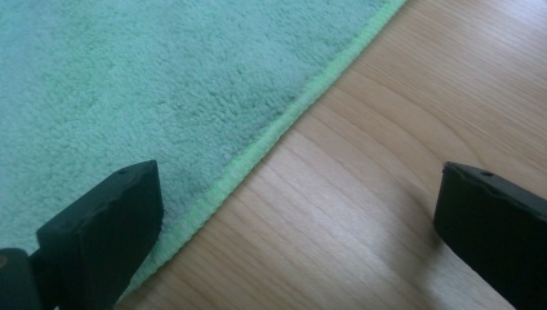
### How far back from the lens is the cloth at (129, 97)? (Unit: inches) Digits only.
4.4

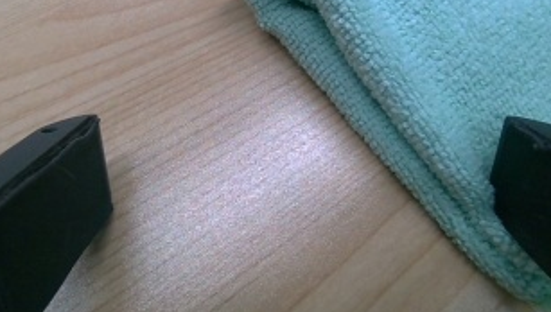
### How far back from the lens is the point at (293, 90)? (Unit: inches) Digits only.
4.4

